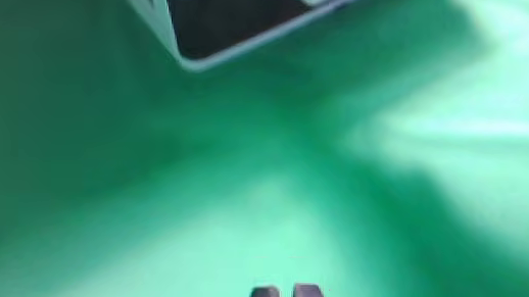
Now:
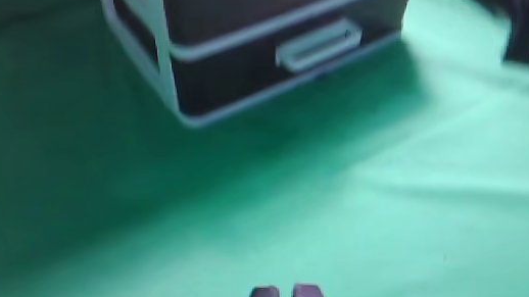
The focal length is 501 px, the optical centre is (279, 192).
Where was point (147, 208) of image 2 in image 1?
[149, 169]
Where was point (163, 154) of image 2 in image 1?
[164, 106]
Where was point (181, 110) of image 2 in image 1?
[181, 53]
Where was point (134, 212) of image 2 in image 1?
[134, 174]
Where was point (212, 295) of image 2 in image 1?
[225, 268]
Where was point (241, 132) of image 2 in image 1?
[251, 78]
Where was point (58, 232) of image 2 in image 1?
[51, 198]
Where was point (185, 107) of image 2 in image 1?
[185, 50]
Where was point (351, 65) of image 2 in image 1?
out of view
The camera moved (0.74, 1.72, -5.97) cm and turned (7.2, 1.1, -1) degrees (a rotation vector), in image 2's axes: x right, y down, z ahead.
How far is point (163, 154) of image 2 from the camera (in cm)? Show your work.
Same point in image 1: (164, 106)
Lens distortion: small
With the camera's turn undone = (164, 106) rotated by (-7.2, -1.1, 1) degrees = (156, 167)
Disparity in y = 167 - 154 = 13 px
Pixels from centre = 167 - 192 = -25 px
Depth = (focal length · move down - pixels from centre · move ahead) / disparity = (501 · 1.72 - (-25) · (-5.97)) / 13 = (861.72 - 149.25) / 13 = 712.47 / 13 = 54.8 cm
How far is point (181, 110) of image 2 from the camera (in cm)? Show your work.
Same point in image 1: (181, 53)
Lens distortion: small
With the camera's turn undone = (181, 53) rotated by (-7.2, -1.1, 1) degrees = (176, 117)
Disparity in y = 117 - 110 = 7 px, too small to triangulate
Depth ≈ 56.9 cm
